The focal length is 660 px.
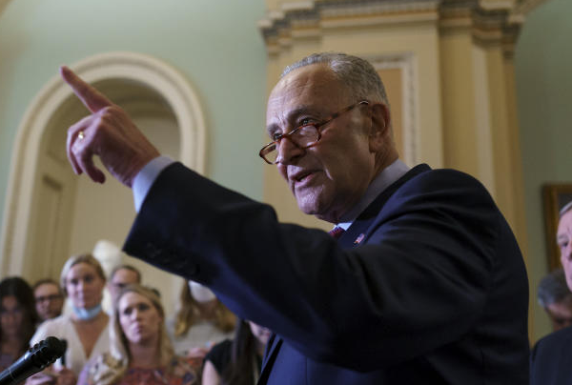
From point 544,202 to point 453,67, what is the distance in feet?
7.30

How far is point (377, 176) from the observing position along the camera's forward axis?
129 cm

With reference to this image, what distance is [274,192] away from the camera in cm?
563

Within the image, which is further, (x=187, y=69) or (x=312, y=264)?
(x=187, y=69)

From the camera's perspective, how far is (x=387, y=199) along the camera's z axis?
3.95 feet

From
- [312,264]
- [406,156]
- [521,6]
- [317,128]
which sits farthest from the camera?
[521,6]

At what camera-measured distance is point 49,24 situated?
24.6ft

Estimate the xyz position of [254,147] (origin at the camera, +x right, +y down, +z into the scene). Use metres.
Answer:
(-0.32, -0.45, 6.57)

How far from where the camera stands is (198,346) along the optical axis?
398cm

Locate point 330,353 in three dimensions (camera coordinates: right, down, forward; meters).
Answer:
(0.05, 0.20, 0.81)

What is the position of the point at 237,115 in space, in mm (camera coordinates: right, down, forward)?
(-495, -783, 6681)

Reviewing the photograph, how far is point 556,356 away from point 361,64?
5.13 feet

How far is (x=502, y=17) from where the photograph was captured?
20.2ft

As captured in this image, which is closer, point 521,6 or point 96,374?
point 96,374

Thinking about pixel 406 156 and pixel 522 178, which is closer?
pixel 406 156

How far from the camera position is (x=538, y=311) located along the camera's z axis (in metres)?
6.79

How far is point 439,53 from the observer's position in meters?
5.90

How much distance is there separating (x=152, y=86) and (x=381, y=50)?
258 centimetres

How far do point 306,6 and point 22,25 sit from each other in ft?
12.0

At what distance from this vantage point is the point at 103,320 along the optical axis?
3.83m

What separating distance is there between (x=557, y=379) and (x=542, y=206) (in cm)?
535

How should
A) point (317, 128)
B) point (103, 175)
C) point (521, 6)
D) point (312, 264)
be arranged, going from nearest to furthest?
1. point (312, 264)
2. point (103, 175)
3. point (317, 128)
4. point (521, 6)

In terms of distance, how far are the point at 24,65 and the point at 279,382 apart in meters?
7.11
